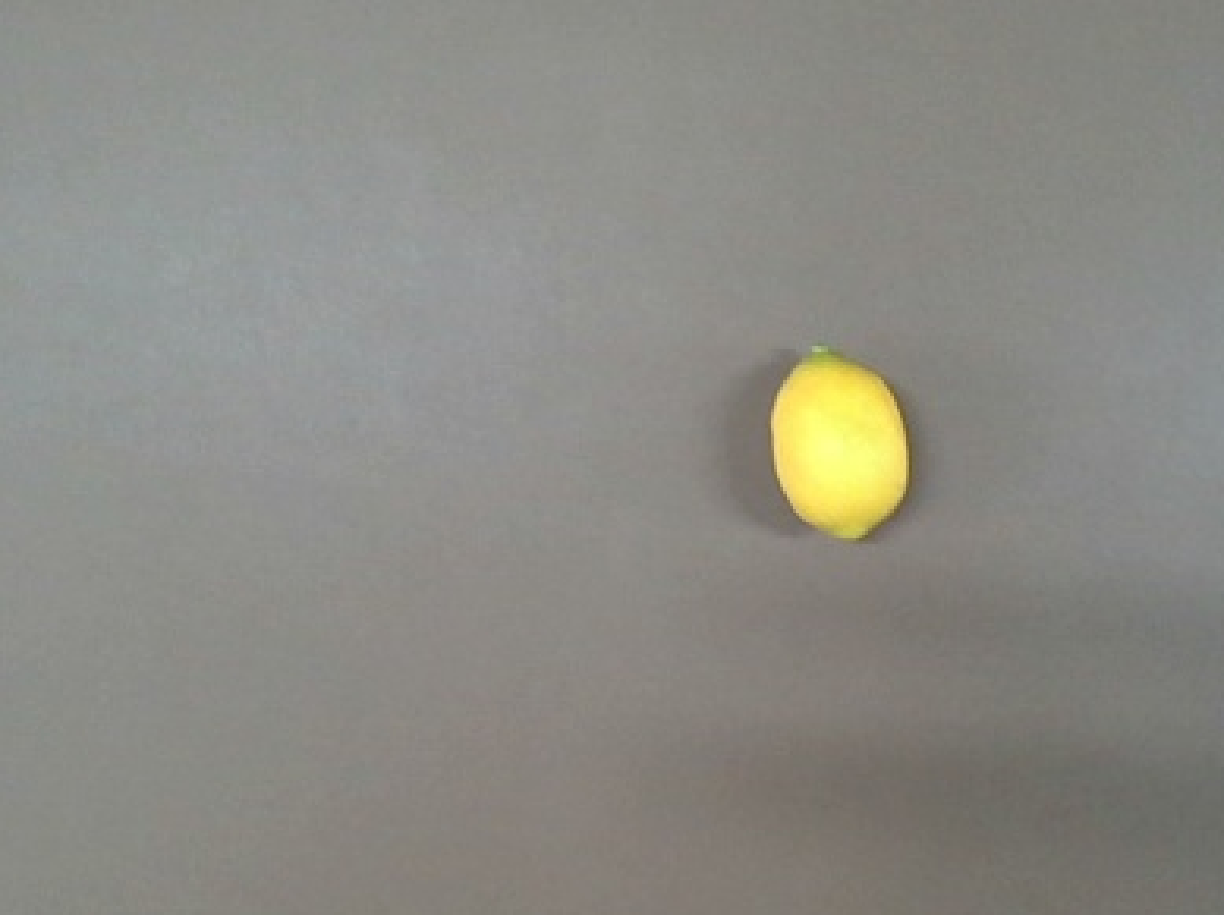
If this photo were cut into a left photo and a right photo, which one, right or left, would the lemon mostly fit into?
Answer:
Right
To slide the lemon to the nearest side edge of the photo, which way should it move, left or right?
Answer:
Right
